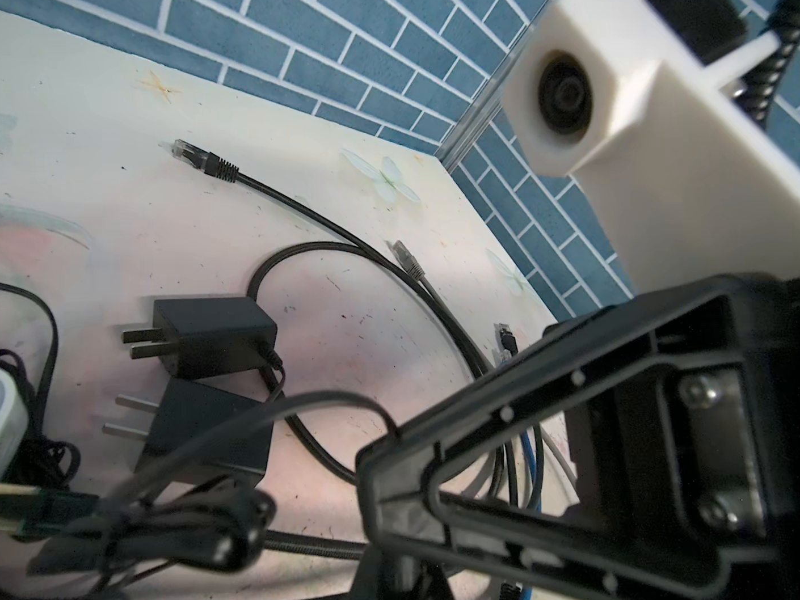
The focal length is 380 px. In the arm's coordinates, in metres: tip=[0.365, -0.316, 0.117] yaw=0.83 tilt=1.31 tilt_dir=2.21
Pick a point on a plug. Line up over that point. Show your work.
Plug: pixel (212, 336)
Spot straight below the gripper: (392, 559)
Offset right in the picture ≈ -0.055 m
Offset up in the picture ≈ 0.100 m
Picture right, in the arm's axes = (cos(yaw), sin(yaw)) = (cos(0.83), sin(0.83)) = (0.675, 0.738)
Picture up, in the arm's axes = (-sin(yaw), cos(yaw)) = (-0.738, 0.675)
Move = offset right × picture right + offset up × picture up = -0.055 × (0.675, 0.738) + 0.100 × (-0.738, 0.675) = (-0.111, 0.027) m
New position = tip + move = (0.365, -0.316) + (-0.111, 0.027) = (0.254, -0.289) m
Length of the move = √((-0.111)² + 0.027²) = 0.114 m
Lined up before the move (within 0.02 m)? 0.114 ≥ 0.02, so no
